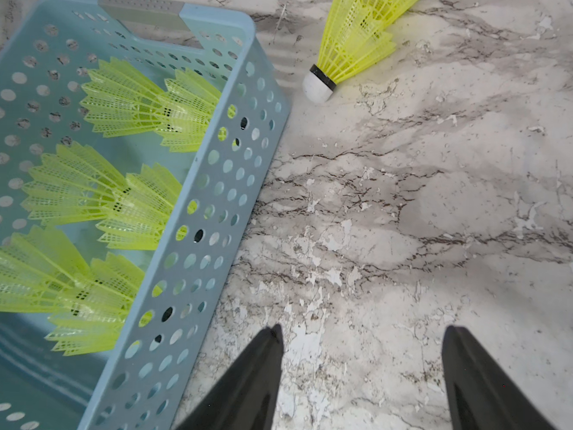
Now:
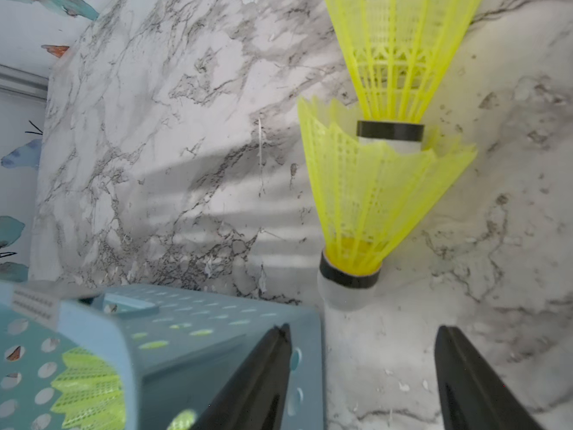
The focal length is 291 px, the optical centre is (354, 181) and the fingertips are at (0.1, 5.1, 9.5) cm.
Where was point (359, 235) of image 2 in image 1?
[340, 52]
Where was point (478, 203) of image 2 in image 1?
[387, 79]
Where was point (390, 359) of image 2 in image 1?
[322, 133]
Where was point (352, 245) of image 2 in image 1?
[334, 57]
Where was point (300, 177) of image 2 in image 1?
[302, 42]
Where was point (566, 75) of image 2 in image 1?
[435, 45]
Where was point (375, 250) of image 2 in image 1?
[341, 67]
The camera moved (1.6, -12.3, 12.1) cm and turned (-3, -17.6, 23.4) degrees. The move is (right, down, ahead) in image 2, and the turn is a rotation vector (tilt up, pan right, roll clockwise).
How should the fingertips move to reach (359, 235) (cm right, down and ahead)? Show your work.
Same point in image 1: (340, 52)
Lens distortion: small, but non-square pixels can throw off triangulation
Depth by eye ≈ 9.9 cm
Right of the camera = (x - centre x) × depth / focal length = (359 - 354) × 9.9 / 291 = 0.2 cm
Down from the camera = (y - centre y) × depth / focal length = (235 - 181) × 9.9 / 291 = 1.8 cm
Offset = (right, down, depth) - fingertips = (0.2, 1.8, 9.9) - (0.1, 5.1, 9.5) = (0.1, -3.3, 0.4) cm
Would the fingertips close on that exact spot? no
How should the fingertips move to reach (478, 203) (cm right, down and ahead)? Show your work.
Same point in image 1: (387, 79)
Lens distortion: small, but non-square pixels can throw off triangulation
Depth by eye ≈ 11.2 cm
Right of the camera = (x - centre x) × depth / focal length = (478 - 354) × 11.2 / 291 = 4.8 cm
Down from the camera = (y - centre y) × depth / focal length = (203 - 181) × 11.2 / 291 = 0.8 cm
Offset = (right, down, depth) - fingertips = (4.8, 0.8, 11.2) - (0.1, 5.1, 9.5) = (4.7, -4.3, 1.7) cm
Would the fingertips close on that exact spot? no
